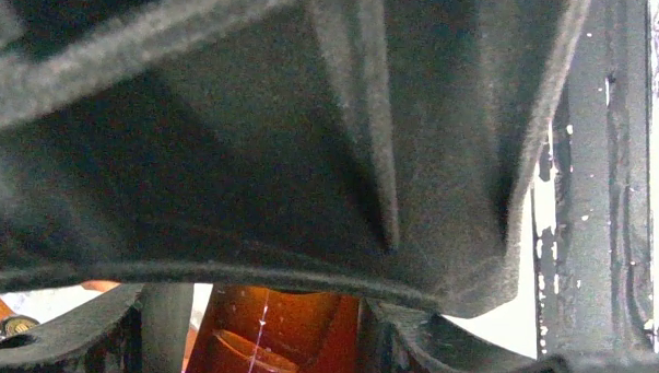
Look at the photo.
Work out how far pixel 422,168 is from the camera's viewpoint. Approximately 7.0 cm.
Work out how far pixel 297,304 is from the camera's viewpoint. Approximately 9.6 cm.
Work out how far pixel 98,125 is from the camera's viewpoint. Approximately 5.0 cm.
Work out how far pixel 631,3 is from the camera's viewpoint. Approximately 27.4 cm.
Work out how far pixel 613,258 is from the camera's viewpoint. Approximately 29.4 cm.
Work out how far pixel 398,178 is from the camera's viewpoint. Approximately 7.0 cm.
